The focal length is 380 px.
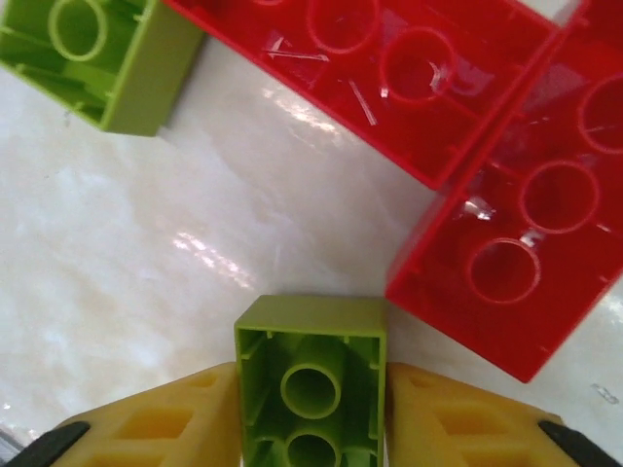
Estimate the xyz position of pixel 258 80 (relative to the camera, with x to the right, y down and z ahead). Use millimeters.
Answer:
(-13, -39, 94)

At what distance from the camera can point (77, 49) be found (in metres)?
0.08

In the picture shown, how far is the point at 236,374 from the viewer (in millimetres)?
85

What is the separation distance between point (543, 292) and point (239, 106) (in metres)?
0.08

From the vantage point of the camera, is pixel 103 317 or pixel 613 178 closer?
pixel 613 178

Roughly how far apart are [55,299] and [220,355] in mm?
57

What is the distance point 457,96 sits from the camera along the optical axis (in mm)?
68

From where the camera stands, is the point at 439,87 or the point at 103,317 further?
the point at 103,317

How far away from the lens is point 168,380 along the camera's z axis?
4.59 inches

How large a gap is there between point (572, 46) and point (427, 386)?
0.226 feet

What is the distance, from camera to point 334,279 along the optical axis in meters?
0.10

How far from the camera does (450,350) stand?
97 mm

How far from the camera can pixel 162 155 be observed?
0.338 feet

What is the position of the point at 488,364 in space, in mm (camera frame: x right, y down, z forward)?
(44, 32, 96)

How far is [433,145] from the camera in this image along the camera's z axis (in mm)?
68

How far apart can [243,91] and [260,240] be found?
0.04 meters

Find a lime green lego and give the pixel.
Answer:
(310, 336)
